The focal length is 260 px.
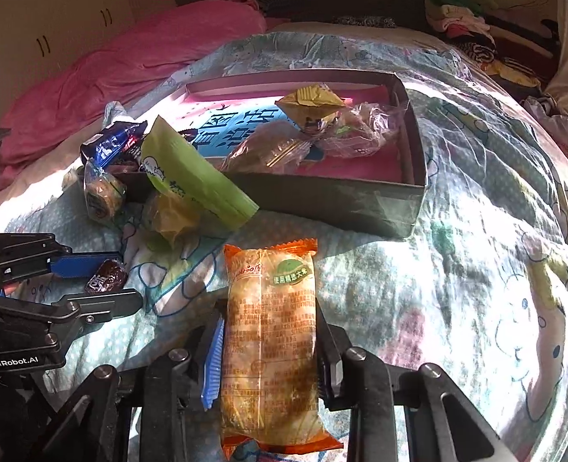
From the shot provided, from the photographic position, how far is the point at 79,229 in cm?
18.2

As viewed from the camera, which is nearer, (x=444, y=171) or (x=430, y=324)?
(x=430, y=324)

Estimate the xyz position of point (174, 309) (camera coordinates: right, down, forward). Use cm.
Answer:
(-6.2, 4.5, 13.2)

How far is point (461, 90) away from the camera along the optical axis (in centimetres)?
31.6

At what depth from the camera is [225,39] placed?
70.0 centimetres

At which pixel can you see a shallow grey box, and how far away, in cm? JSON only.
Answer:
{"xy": [334, 197], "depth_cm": 13.4}

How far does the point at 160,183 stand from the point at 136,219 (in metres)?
0.067

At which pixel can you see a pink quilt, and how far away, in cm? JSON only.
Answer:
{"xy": [137, 59], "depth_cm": 50.6}

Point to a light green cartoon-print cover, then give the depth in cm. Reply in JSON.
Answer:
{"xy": [479, 261], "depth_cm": 12.1}

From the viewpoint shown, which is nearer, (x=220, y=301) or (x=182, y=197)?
(x=220, y=301)

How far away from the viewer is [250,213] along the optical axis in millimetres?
137

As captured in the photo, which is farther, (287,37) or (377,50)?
(287,37)

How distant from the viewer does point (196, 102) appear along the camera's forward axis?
322mm

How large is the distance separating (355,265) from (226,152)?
148 millimetres

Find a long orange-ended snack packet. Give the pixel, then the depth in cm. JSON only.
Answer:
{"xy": [268, 335], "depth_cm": 9.1}

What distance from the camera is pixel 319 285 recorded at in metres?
0.128

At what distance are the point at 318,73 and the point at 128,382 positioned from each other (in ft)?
1.116

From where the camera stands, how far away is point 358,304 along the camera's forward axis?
0.118 metres

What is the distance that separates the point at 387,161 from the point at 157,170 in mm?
158

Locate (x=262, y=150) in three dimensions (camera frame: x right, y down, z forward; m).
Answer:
(-0.012, -0.048, 0.147)

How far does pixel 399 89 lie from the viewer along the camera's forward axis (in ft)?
0.734
